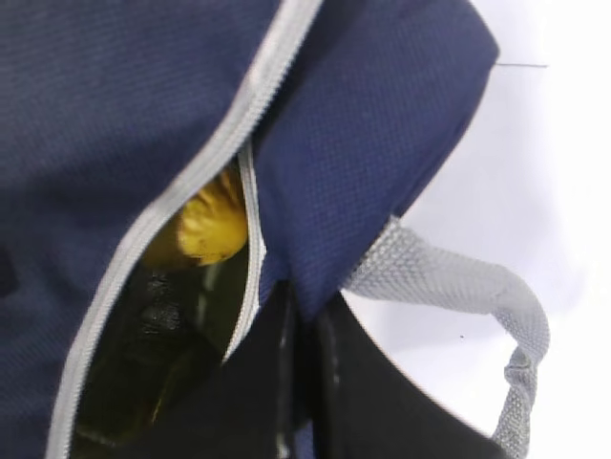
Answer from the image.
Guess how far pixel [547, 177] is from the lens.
35 cm.
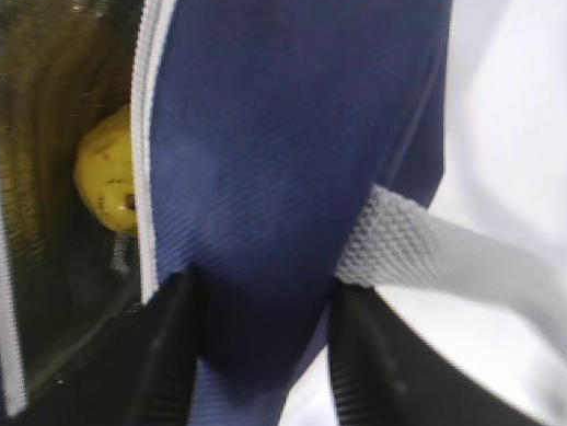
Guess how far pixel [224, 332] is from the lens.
11 cm.
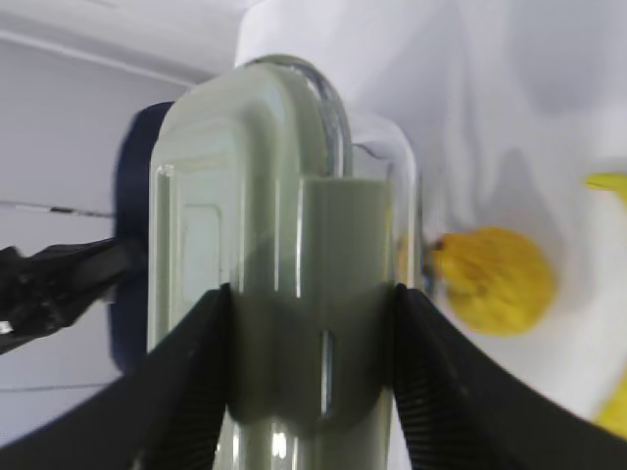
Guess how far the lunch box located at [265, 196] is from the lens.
11 cm.
